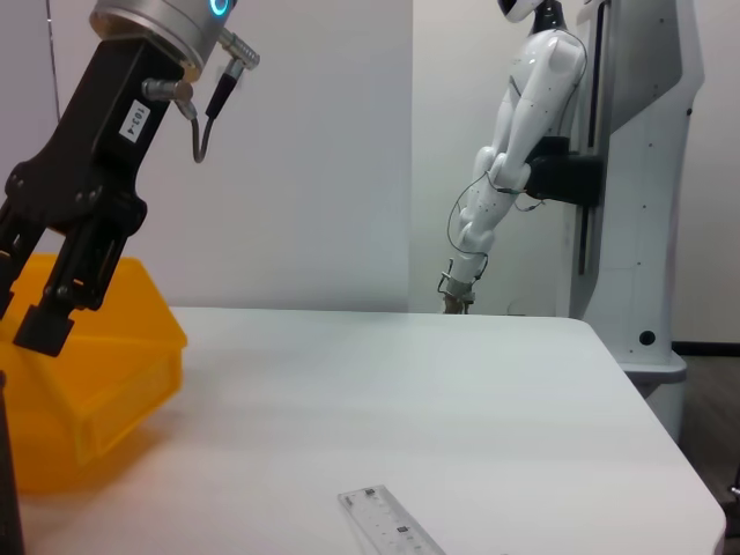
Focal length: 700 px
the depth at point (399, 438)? 50.4 centimetres from the camera.
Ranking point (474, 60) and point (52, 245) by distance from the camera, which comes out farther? Point (474, 60) is further.
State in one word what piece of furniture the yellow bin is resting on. table
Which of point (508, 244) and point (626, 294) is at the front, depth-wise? Point (626, 294), it seems.
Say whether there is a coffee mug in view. No, there isn't one.
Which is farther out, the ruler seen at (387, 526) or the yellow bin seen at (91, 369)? It would be the yellow bin.
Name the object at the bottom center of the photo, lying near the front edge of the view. a clear ruler
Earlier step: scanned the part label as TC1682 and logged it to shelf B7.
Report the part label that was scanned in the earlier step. TC1682
